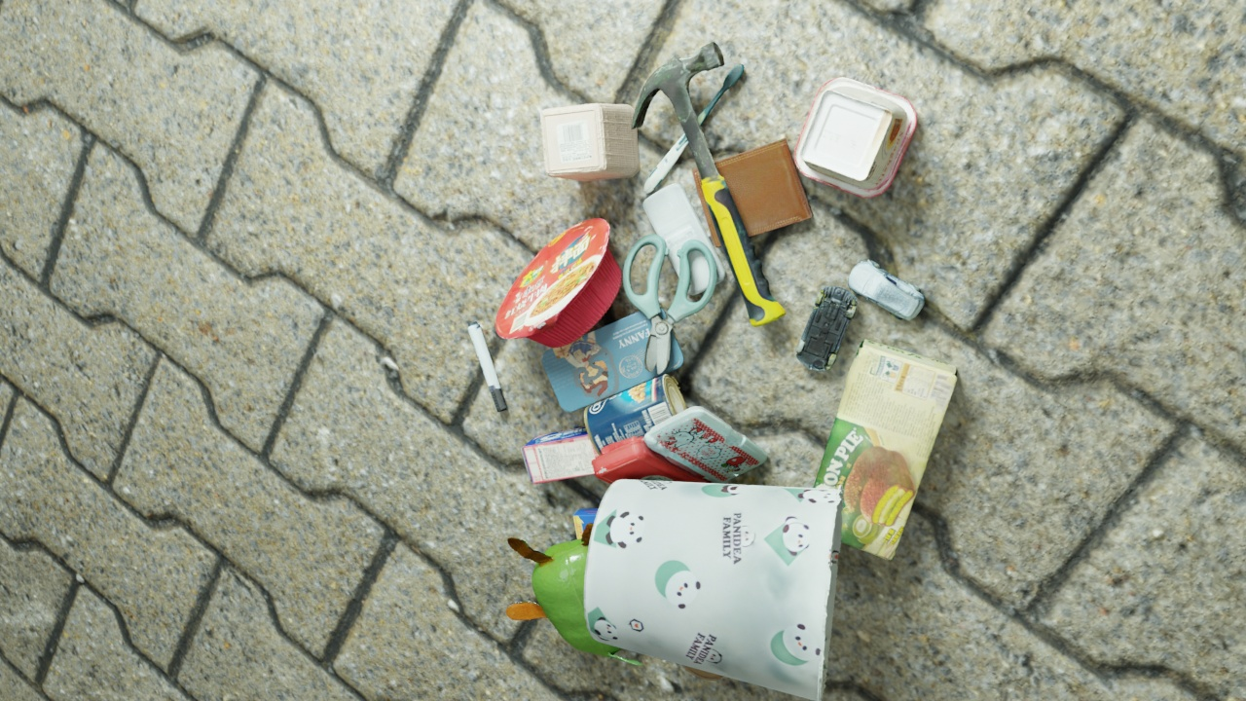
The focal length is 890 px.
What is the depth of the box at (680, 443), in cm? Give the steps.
Opposite edges: (596, 458), (767, 457)
Real size ≈ 20.8 cm
Size in the image = √((767 − 596)² + (458 − 457)²) = 171 px
Depth = focal length × real size ÷ size in the image = 890 × 20.8 ÷ 171 = 108.3 cm
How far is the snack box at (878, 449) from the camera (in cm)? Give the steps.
Opposite edges: (911, 353), (843, 542)
Real size ≈ 23.7 cm
Size in the image = √((911 − 843)² + (542 − 353)²) = 201 px
Depth = focal length × real size ÷ size in the image = 890 × 23.7 ÷ 201 = 104.9 cm
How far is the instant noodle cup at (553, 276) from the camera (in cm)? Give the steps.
Opposite edges: (606, 222), (502, 338)
Real size ≈ 19.3 cm
Size in the image = √((606 − 502)² + (338 − 222)²) = 156 px
Depth = focal length × real size ÷ size in the image = 890 × 19.3 ÷ 156 = 110.1 cm
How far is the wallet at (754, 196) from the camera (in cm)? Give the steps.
Opposite edges: (703, 210), (800, 178)
Real size ≈ 12.2 cm
Size in the image = √((800 − 703)² + (210 − 178)²) = 102 px
Depth = focal length × real size ÷ size in the image = 890 × 12.2 ÷ 102 = 106.5 cm
